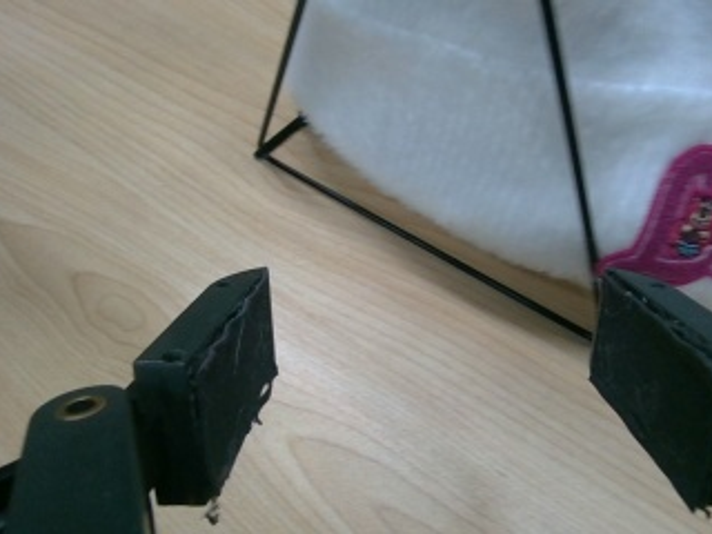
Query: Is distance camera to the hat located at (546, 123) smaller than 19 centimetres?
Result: Yes.
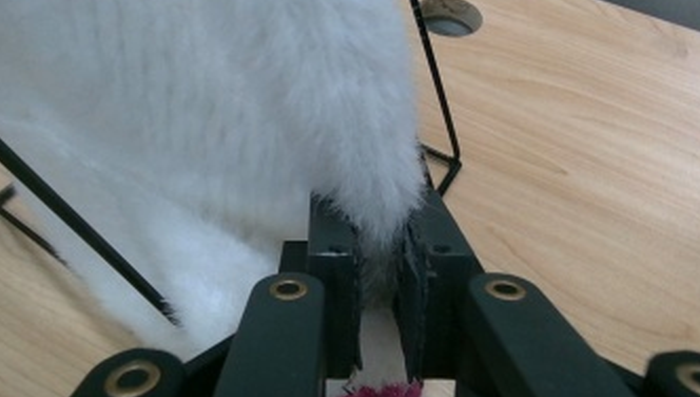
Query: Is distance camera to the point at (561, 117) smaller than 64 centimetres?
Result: Yes.
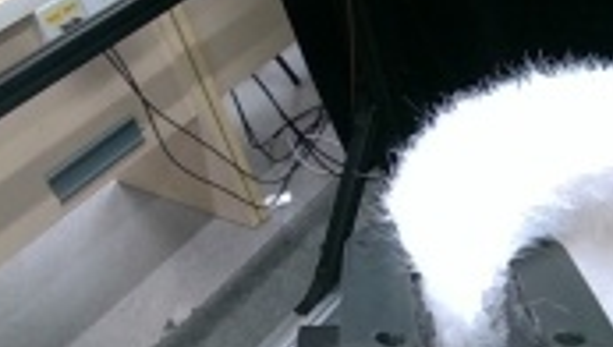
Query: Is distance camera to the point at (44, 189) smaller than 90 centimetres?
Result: No.
